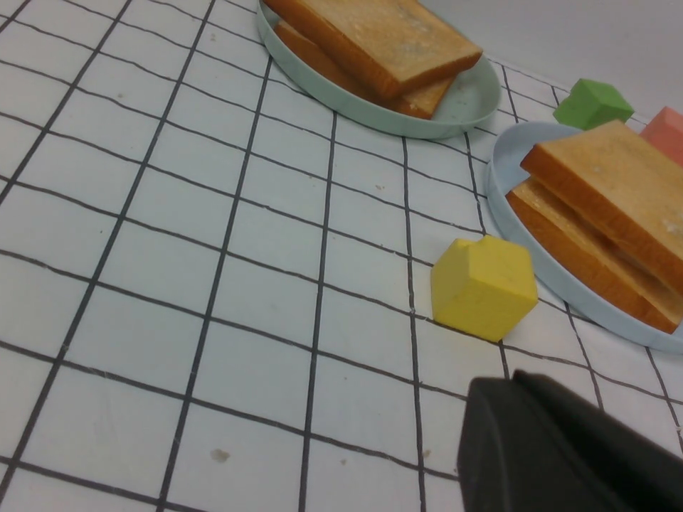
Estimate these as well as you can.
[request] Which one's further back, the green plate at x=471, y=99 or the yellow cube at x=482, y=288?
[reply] The green plate, it's more distant.
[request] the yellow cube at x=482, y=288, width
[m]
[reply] Just about 0.052 metres.
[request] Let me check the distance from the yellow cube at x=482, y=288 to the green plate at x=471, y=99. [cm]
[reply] 23.4 centimetres or so.
